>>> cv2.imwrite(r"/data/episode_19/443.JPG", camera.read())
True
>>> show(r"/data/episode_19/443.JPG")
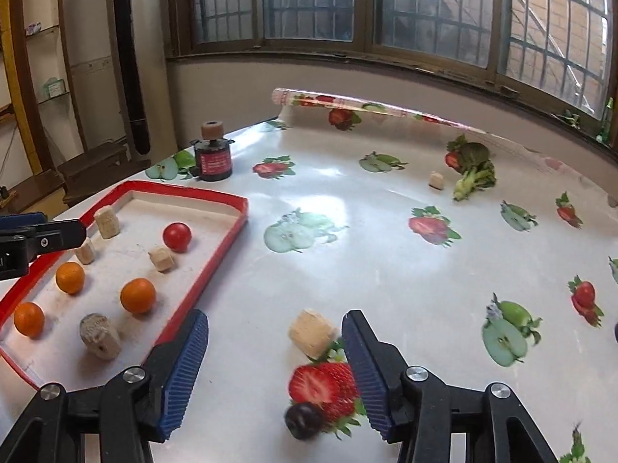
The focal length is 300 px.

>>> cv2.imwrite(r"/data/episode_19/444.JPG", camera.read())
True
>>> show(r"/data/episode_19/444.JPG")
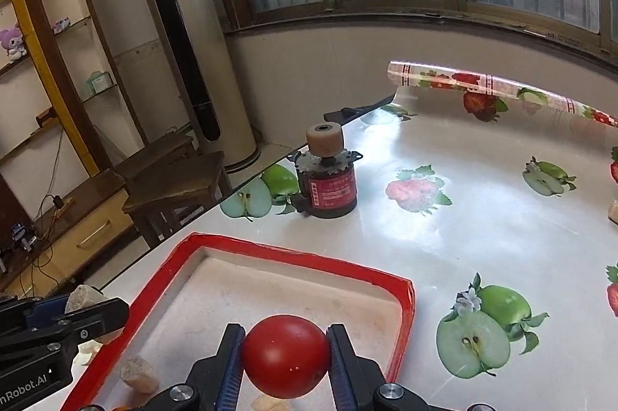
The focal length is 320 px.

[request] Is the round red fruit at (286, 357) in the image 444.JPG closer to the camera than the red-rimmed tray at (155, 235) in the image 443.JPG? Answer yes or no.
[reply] Yes.
